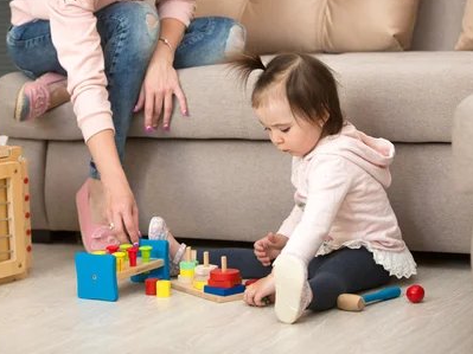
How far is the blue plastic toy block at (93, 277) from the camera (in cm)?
374.7
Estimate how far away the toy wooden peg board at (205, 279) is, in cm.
375.3
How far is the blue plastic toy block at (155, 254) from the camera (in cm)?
384.6
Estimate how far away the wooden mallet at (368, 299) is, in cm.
360.6
